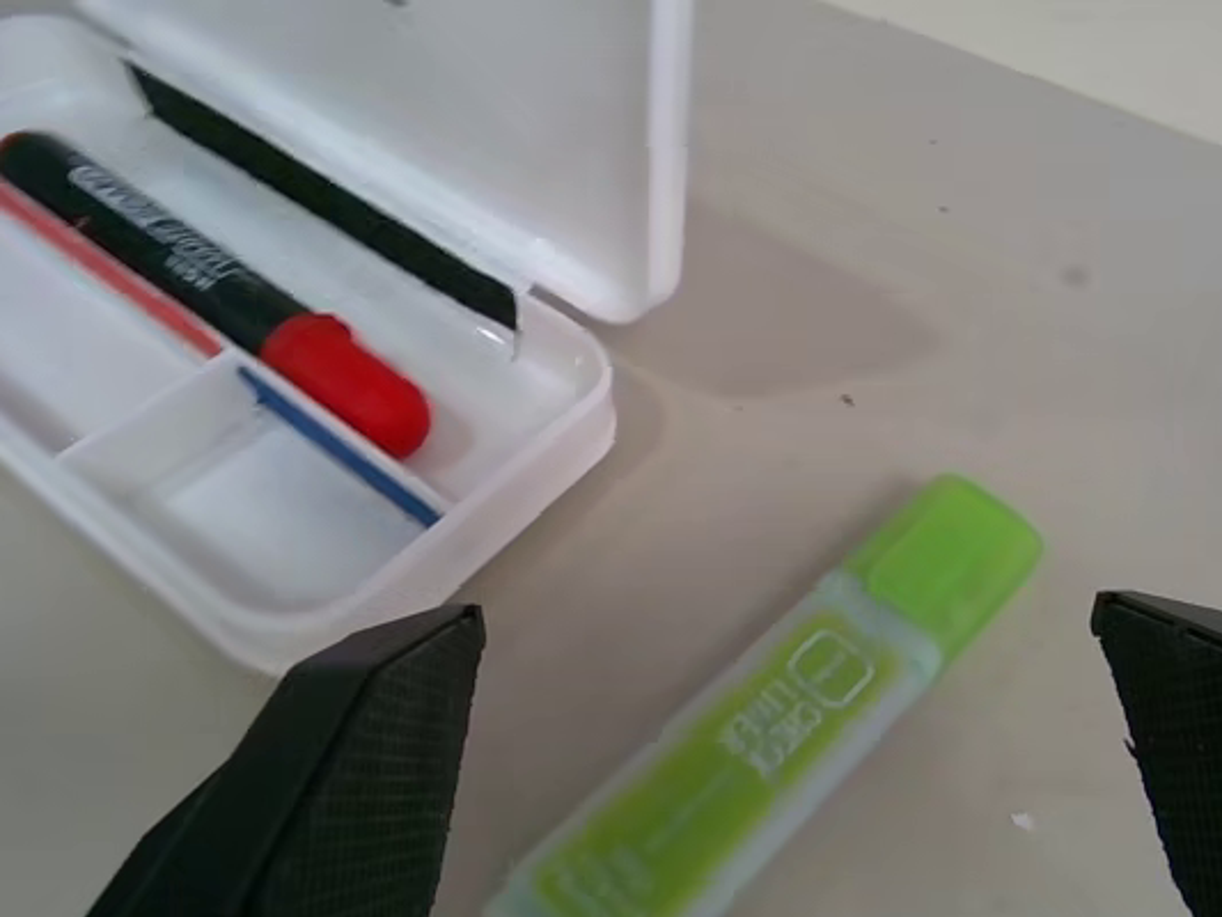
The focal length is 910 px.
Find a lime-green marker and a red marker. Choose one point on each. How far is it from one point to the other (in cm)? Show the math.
Lime-green marker: pixel (624, 888), depth: about 12.3 cm
Red marker: pixel (308, 345), depth: about 17.3 cm
Gap across the image: about 10.9 cm
Depth gap = 17.3 - 12.3 = 5.0 cm
Distance = sqrt(gap across the image^2 + depth gap^2) = sqrt(10.9^2 + 5.0^2) = 12.0 cm
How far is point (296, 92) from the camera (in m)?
0.197
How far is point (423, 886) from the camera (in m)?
0.080
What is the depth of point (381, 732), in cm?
7.3
